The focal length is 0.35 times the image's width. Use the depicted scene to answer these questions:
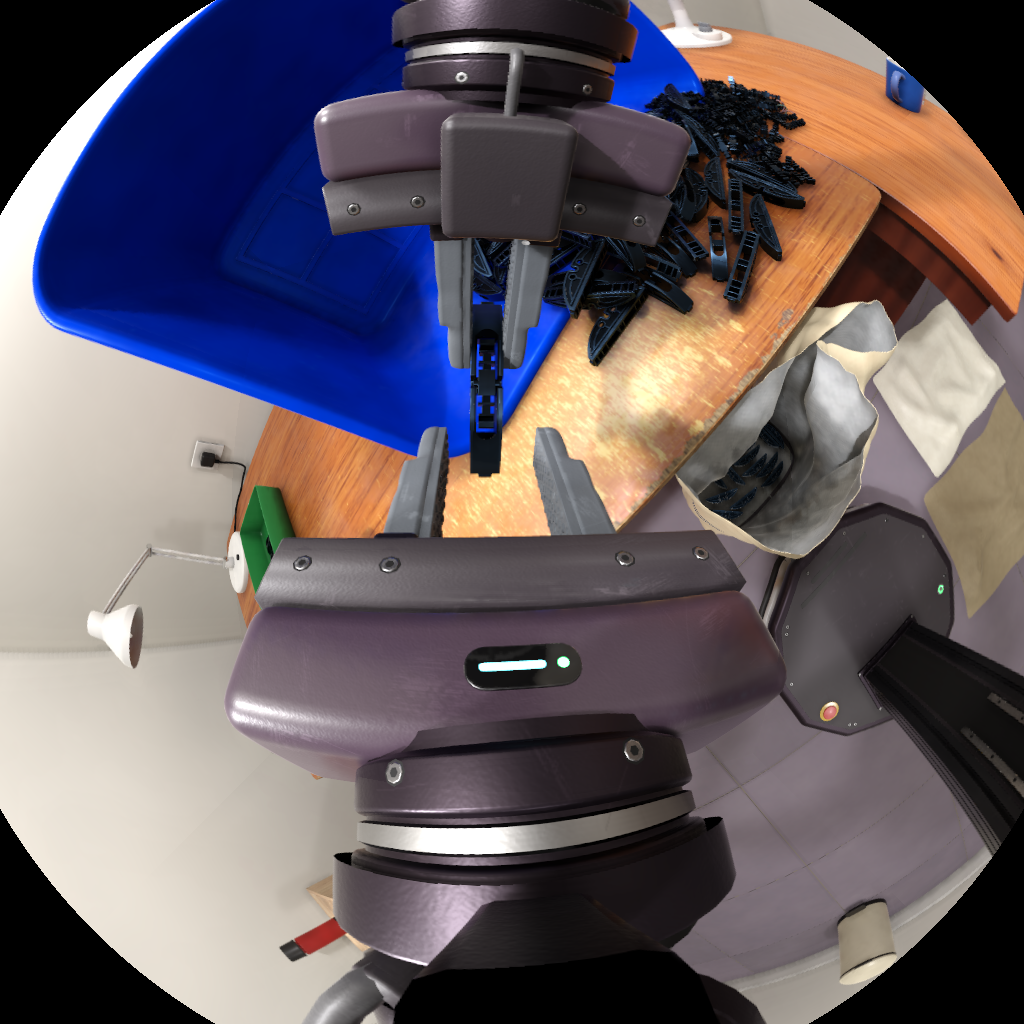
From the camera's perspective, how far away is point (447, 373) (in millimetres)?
394

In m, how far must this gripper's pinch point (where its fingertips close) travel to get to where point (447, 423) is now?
0.216

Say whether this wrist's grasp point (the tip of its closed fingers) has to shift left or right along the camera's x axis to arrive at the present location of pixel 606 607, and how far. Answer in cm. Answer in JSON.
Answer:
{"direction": "right", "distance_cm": 2.8}

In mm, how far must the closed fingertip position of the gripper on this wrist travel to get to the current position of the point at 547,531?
184

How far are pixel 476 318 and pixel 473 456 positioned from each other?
7.2cm

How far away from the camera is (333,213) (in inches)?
2.94

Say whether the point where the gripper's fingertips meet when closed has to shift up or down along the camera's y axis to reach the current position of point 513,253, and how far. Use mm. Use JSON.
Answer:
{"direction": "up", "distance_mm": 72}

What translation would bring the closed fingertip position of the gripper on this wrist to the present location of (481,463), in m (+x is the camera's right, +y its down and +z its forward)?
(-0.006, 0.005, 0.023)

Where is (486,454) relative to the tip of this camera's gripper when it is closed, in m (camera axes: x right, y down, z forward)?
(-0.004, 0.001, 0.019)

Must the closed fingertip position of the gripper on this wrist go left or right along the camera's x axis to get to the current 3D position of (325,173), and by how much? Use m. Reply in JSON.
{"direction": "left", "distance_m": 0.046}

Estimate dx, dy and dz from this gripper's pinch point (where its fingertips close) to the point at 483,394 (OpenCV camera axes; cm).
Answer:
(-0.4, -2.7, 0.6)

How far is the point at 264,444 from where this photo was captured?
2.352 feet

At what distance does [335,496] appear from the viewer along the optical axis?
518 millimetres

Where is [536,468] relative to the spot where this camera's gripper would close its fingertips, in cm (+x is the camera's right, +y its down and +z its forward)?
(2.0, 1.1, -0.7)

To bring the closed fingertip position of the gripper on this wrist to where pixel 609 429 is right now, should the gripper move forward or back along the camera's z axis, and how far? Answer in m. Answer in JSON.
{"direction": "forward", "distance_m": 0.146}

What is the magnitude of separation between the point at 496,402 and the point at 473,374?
0.059ft

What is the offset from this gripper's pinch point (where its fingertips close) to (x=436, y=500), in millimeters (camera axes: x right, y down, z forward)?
(-15, 27, -48)

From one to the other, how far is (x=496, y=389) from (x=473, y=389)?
12 millimetres

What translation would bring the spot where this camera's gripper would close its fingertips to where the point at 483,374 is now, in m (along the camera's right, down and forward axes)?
(-0.004, -0.037, 0.004)

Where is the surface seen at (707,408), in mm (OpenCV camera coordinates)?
(166, -88, 263)
